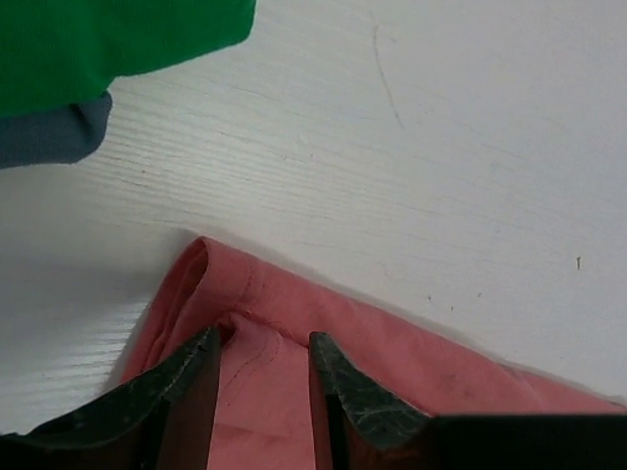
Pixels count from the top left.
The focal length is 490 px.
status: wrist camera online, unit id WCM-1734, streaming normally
Prompt: Identify whether the green t-shirt at (43, 41) is left or right of the gripper in the image. Tell me briefly.
Response: Hmm, left.

Prompt: How far away along the pointing direction is the green t-shirt at (43, 41) from the gripper fingertips? Answer in m. Tell me briefly.
Response: 0.01 metres or so.

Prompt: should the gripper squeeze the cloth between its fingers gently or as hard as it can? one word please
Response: gently

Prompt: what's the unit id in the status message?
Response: the unit id is WCM-1734.

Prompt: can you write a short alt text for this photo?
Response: a gripper reaches over a reddish-pink piece of fabric on a white surface, with green and blue-grey cloth in the corner.

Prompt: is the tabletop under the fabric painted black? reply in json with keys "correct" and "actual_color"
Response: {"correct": false, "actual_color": "white"}

